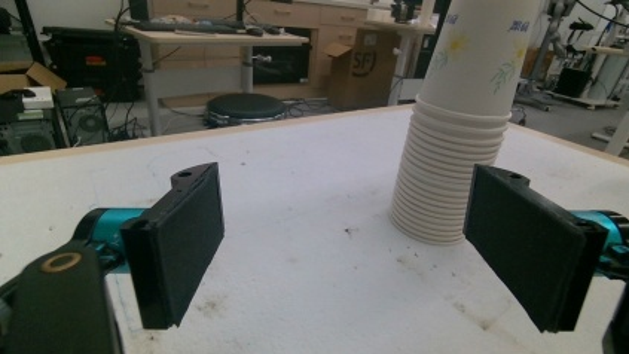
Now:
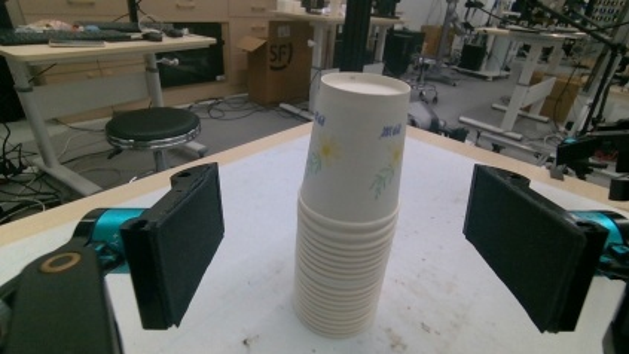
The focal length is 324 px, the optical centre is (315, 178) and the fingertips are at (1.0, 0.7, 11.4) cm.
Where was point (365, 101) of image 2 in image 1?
out of view
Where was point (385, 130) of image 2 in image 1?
[515, 23]
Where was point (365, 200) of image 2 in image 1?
[484, 93]
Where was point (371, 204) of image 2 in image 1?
[488, 98]
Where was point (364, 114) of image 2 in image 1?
[495, 8]
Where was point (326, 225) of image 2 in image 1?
[443, 117]
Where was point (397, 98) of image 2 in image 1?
out of view
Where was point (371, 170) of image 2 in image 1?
[494, 63]
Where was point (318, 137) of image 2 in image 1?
[448, 35]
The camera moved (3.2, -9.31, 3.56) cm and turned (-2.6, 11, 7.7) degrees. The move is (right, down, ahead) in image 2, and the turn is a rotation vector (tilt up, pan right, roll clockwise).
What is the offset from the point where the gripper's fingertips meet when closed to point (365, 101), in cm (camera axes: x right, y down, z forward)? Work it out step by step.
In image 1: out of view, so can't triangulate
Depth by eye ≈ 17.1 cm
Right of the camera = (x - centre x) * depth / focal length = (365 - 315) * 17.1 / 324 = 2.6 cm
Down from the camera = (y - centre y) * depth / focal length = (101 - 178) * 17.1 / 324 = -4.1 cm
From the fingertips = (right, down, depth) - fingertips = (2.6, -4.1, 17.1) - (1.0, 0.7, 11.4) = (1.6, -4.8, 5.7) cm
Is that point where the fingertips would close? no
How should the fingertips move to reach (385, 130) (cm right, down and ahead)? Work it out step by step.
In image 1: (515, 23)
Lens distortion: small
Corrected for the turn = (515, 23) rotated by (2.6, -11, -7.7) degrees = (420, -1)
Disparity in y = -1 - 130 = -131 px
Pixels from centre = -1 - 178 = -179 px
Depth = (focal length * move down - pixels from centre * move ahead) / disparity = (324 * (-9.31) - (-179) * 3.56) / (-131) = (-3016.44 - (-637.24)) / (-131) = -2379.2 / (-131) = 18.2 cm
Right of the camera = (x - centre x) * depth / focal length = (385 - 315) * 18.2 / 324 = 3.9 cm
Down from the camera = (y - centre y) * depth / focal length = (130 - 178) * 18.2 / 324 = -2.7 cm
From the fingertips = (right, down, depth) - fingertips = (3.9, -2.7, 18.2) - (1.0, 0.7, 11.4) = (2.9, -3.4, 6.8) cm
Is that point where the fingertips would close? no
